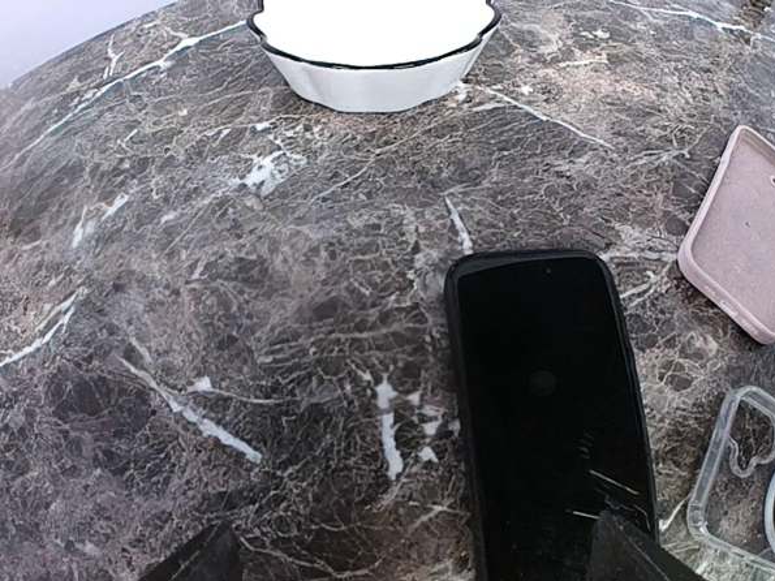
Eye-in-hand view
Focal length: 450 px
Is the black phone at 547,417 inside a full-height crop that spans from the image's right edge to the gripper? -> Yes
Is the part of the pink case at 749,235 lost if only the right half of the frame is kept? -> No
